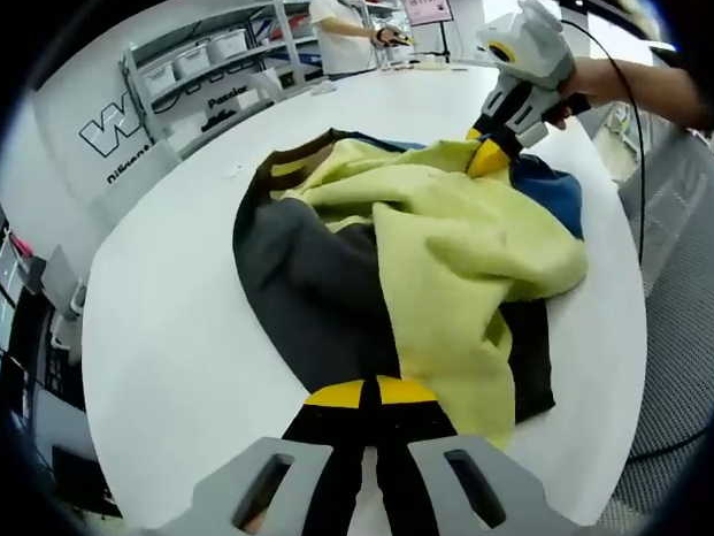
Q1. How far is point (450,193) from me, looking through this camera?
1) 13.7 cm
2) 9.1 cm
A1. 1

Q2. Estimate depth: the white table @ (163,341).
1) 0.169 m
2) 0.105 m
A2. 1

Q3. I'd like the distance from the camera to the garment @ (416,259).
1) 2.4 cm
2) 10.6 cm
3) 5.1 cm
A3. 2

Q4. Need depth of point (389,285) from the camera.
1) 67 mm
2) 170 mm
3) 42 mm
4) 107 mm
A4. 4

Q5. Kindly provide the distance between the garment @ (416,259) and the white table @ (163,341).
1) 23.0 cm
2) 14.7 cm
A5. 1

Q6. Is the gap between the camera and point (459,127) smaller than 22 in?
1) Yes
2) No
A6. 1

